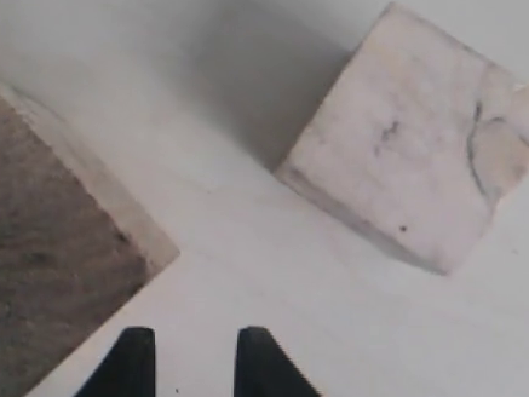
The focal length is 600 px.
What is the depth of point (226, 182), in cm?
15.6
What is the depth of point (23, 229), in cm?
10.4
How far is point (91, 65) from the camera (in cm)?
15.8
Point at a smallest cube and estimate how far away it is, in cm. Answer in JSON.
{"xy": [418, 133], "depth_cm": 11.3}
